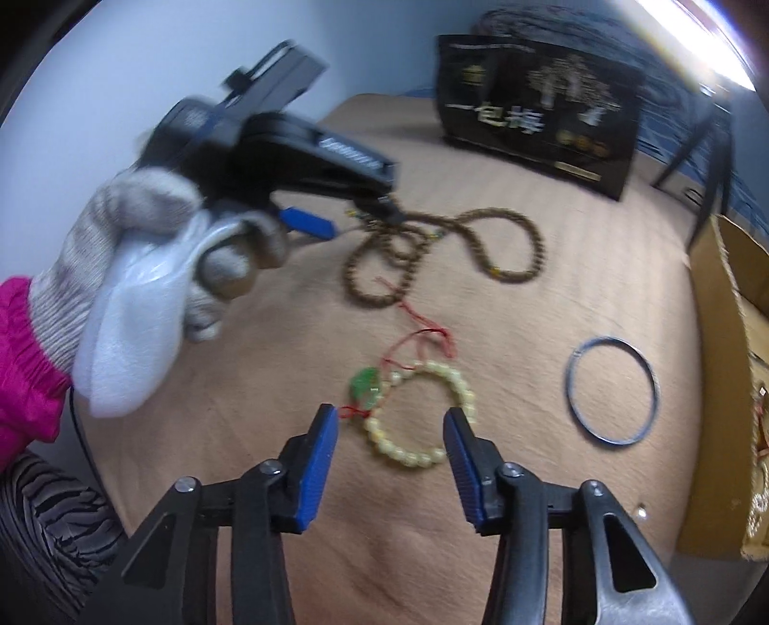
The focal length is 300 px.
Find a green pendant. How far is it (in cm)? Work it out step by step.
Position in the image: (364, 385)
Endpoints: (365, 368), (365, 410)
Span in the image = 410 - 368 = 42 px
Real span ~ 2.5 cm
Distance = focal length * real span / span in the image = 300 * 2.5 / 42 = 17.9 cm
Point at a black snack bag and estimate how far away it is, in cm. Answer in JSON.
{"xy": [556, 107], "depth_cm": 19.7}
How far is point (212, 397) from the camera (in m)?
0.19
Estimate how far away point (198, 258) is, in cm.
10.9
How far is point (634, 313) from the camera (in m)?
0.16
